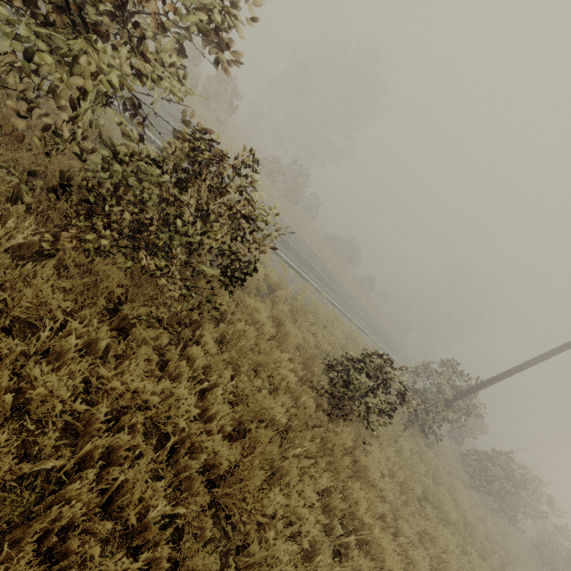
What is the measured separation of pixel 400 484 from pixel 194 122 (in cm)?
1640

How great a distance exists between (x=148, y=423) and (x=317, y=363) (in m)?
4.27

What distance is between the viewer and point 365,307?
27109mm

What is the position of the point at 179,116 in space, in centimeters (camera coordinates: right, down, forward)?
(-432, -691, 1167)

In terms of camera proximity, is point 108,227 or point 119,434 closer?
point 119,434

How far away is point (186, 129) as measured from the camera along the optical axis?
159 inches

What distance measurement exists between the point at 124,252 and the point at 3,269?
1406 mm

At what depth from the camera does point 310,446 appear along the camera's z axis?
16.0 feet

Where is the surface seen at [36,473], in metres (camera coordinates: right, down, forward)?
(-1.96, 1.48, 2.24)

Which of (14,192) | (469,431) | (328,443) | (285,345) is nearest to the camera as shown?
(14,192)

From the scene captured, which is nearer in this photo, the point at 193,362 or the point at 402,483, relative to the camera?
the point at 193,362

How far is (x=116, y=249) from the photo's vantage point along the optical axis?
13.8ft

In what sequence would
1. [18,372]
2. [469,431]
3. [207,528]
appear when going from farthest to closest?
[469,431], [207,528], [18,372]

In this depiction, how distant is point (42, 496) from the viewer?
2.19 m

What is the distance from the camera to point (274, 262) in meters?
11.0

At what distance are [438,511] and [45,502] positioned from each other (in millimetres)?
10462

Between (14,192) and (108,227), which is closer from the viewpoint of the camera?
(108,227)

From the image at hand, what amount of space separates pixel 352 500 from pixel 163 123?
1121cm

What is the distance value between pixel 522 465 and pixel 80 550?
20784 mm

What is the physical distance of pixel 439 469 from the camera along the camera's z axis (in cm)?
1198

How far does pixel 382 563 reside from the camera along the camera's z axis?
4484 millimetres

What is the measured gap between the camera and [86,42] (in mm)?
2461
